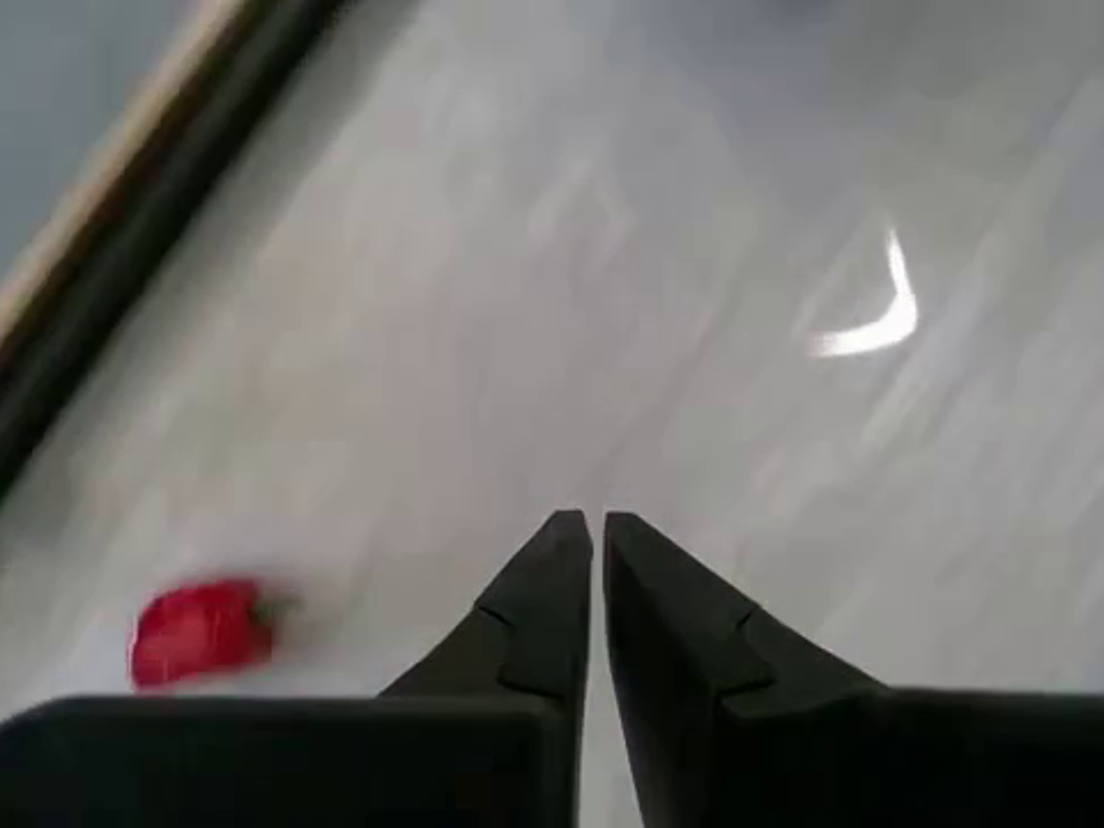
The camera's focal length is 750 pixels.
Before I do anything, I need to know how wide the small red pepper is.
Options: 2.3 centimetres | 1.2 centimetres | 0.6 centimetres
2.3 centimetres
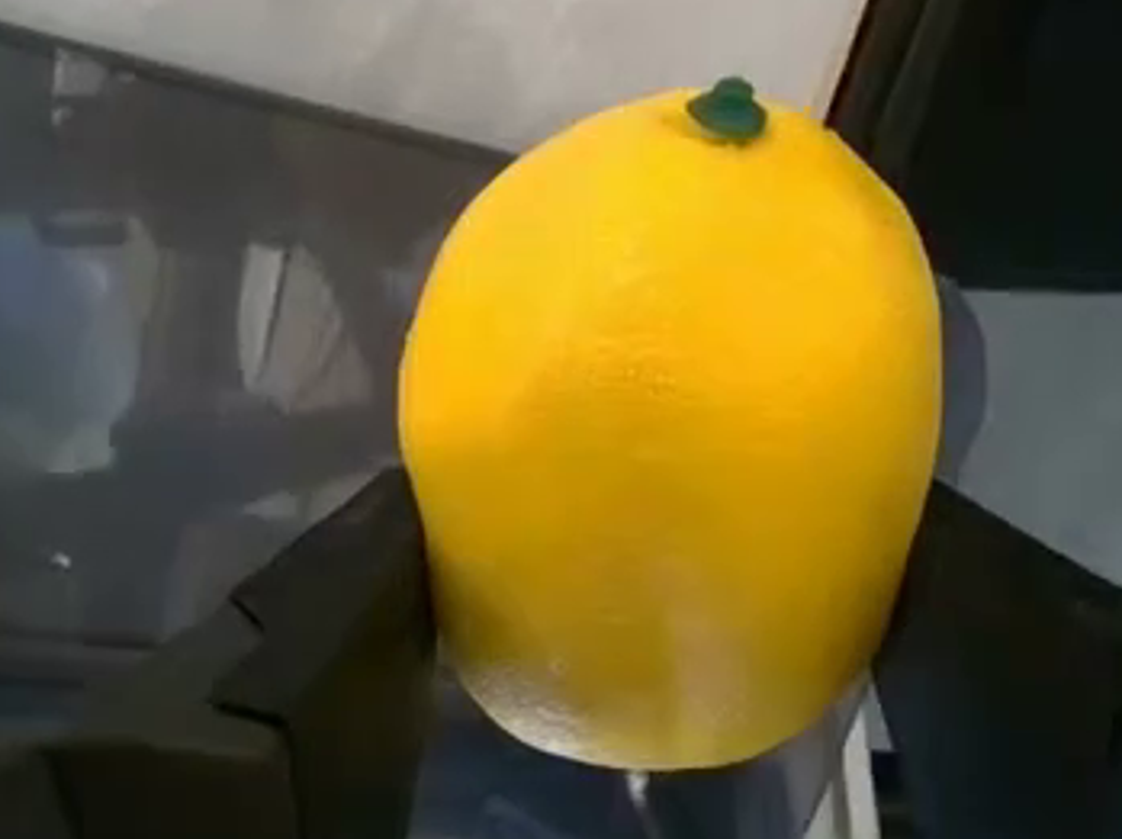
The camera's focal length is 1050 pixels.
Before I do anything, I need to know how wide the yellow fruit is.
Options: 18.4 centimetres | 7.3 centimetres | 4.5 centimetres | 11.6 centimetres
4.5 centimetres
